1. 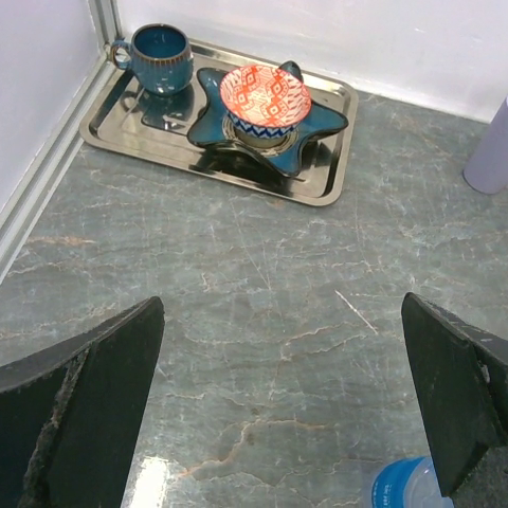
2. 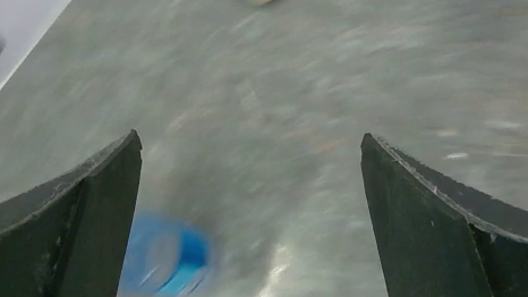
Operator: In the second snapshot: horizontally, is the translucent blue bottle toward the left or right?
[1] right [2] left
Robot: [2] left
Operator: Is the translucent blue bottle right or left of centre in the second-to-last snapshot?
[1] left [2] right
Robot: [2] right
